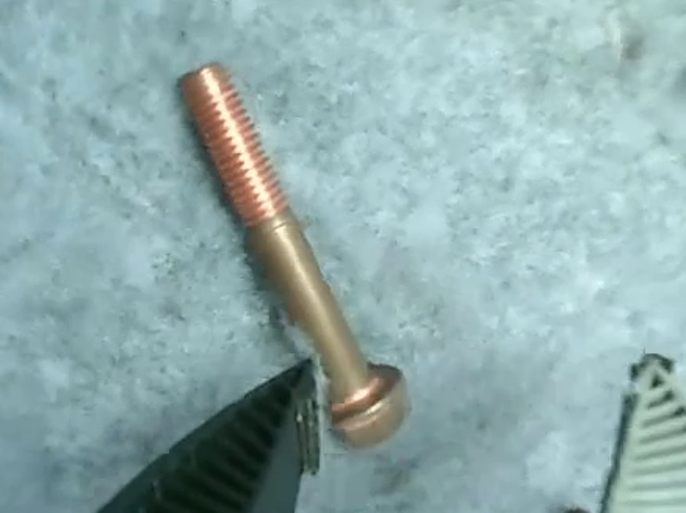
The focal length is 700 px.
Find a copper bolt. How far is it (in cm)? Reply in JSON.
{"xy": [290, 255], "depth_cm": 12.8}
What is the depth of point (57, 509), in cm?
14.2
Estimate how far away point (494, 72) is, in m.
0.133
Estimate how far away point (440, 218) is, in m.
0.139
